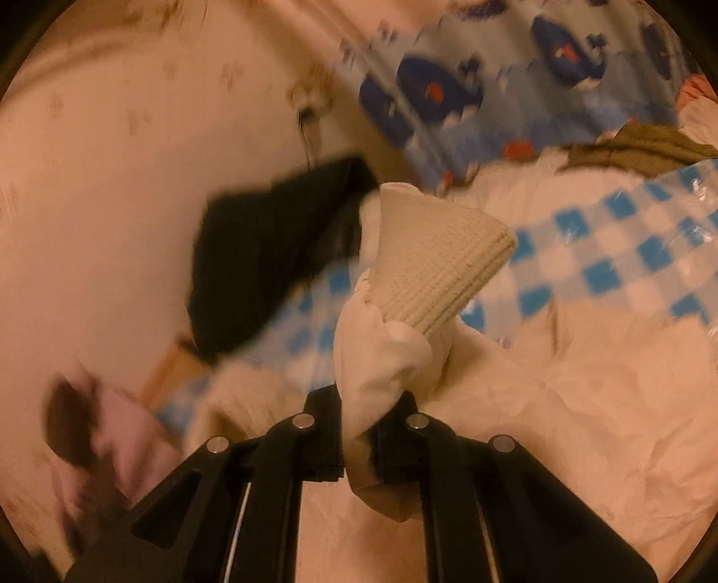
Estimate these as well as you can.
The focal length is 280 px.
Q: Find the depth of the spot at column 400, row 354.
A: 0.086 metres
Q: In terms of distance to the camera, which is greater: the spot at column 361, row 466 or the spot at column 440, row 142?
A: the spot at column 440, row 142
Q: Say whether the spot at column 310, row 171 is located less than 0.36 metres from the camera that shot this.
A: no
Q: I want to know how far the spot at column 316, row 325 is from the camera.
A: 0.471 metres
